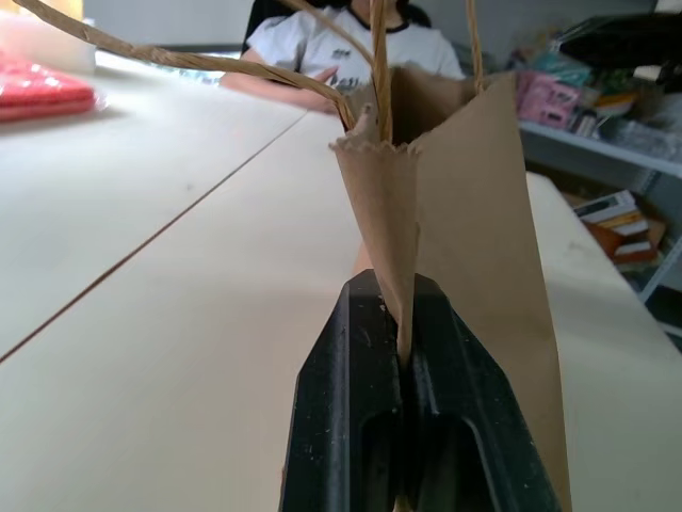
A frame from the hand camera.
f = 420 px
Query: depth of point column 68, row 118
A rough figure will do. Write numbers in words.
Result: forty-four centimetres
Query: depth of point column 293, row 117
A rough figure will do. Write numbers in words.
Result: sixty-five centimetres
Query: depth of point column 270, row 131
A rough figure will do. Write numbers in words.
Result: fifty-five centimetres
Query: depth of point column 184, row 198
A rough figure will do. Write numbers in words.
Result: thirty-four centimetres
Query: depth of point column 155, row 198
A rough figure will do. Write numbers in words.
Result: thirty-three centimetres
